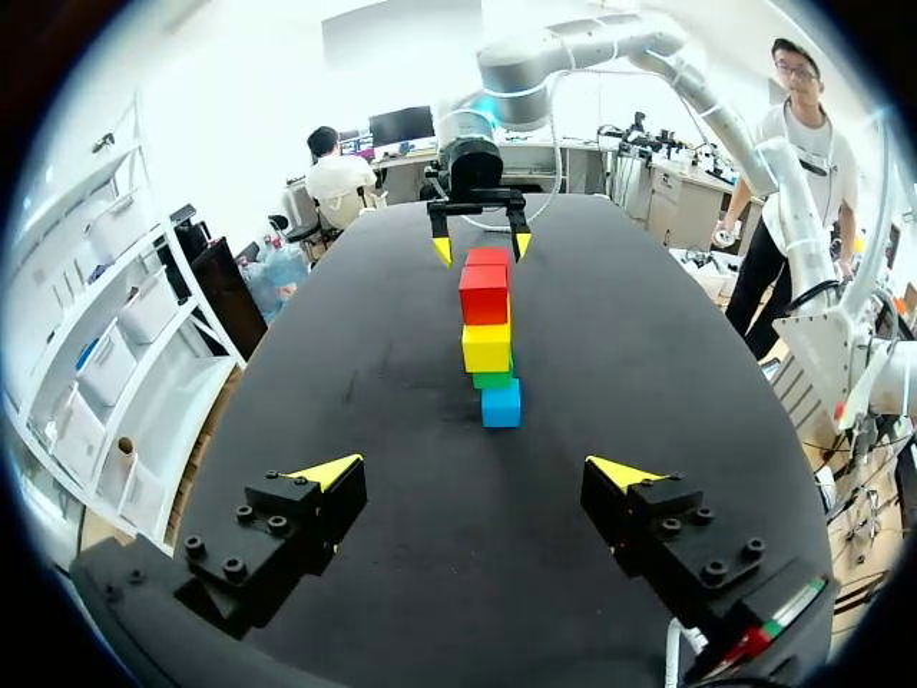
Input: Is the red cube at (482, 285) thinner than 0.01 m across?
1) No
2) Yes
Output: 1
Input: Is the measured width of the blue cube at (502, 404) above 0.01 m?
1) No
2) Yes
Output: 2
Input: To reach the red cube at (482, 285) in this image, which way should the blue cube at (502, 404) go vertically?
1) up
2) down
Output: 1
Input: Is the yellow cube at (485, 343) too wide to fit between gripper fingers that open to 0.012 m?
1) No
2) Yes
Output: 2
